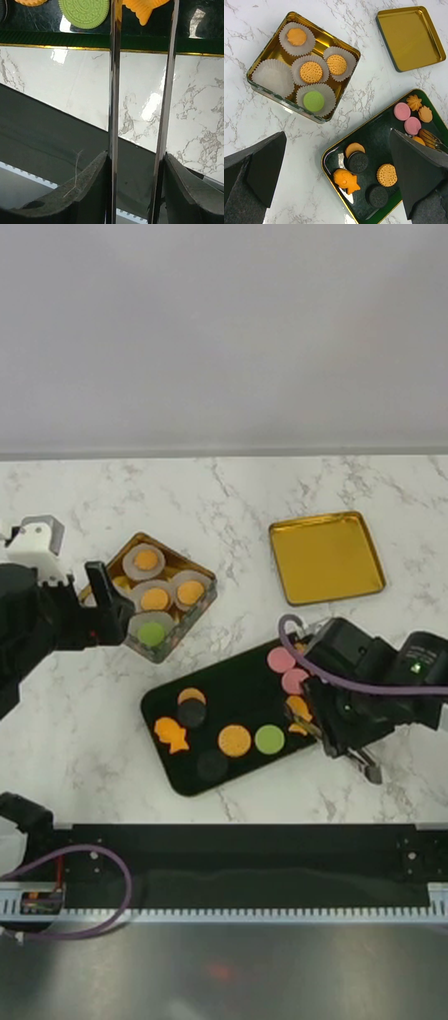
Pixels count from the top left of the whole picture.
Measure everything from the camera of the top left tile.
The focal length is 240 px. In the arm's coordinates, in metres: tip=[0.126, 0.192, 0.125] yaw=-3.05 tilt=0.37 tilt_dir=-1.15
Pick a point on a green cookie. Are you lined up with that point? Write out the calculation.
Green cookie: at (83, 1)
Where the gripper would land: (150, 90)
Gap right in the image ≈ -0.058 m
Gap up in the image ≈ 0.084 m
Image right, in the arm's axes = (cos(yaw), sin(yaw)) = (cos(-3.05), sin(-3.05)) = (-0.996, -0.091)
Image up, in the arm's axes = (-sin(yaw), cos(yaw)) = (0.091, -0.996)
Move = gap right × image right + gap up × image up = -0.058 × (-0.996, -0.091) + 0.084 × (0.091, -0.996) = (0.065, -0.078) m
Goal = tip + move = (0.126, 0.192) + (0.065, -0.078) = (0.191, 0.114) m
Distance to move = √(0.065² + (-0.078)²) = 0.102 m
Lined up (within 0.02 m)? 0.102 ≥ 0.02, so no
